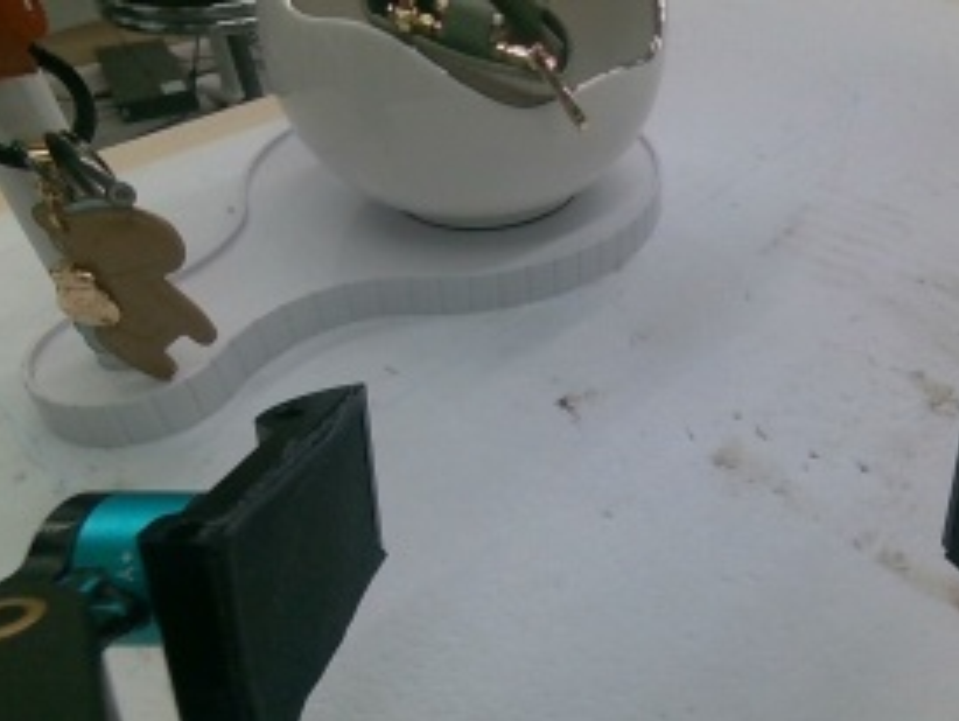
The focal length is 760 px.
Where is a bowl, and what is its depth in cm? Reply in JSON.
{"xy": [456, 120], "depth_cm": 22.2}
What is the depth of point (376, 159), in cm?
23.7
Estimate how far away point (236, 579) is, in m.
0.069
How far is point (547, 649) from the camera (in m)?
0.174
